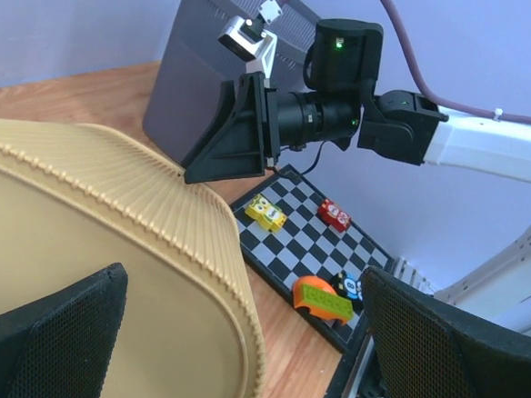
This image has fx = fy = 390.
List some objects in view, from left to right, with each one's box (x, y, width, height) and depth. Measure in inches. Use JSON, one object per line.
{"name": "black and white checkered board", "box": [232, 165, 163, 188], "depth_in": 28.9}
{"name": "yellow toy car", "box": [245, 194, 42, 38], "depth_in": 28.1}
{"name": "orange and green toy", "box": [292, 276, 62, 47], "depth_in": 24.4}
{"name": "red toy car", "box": [318, 199, 33, 33], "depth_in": 32.1}

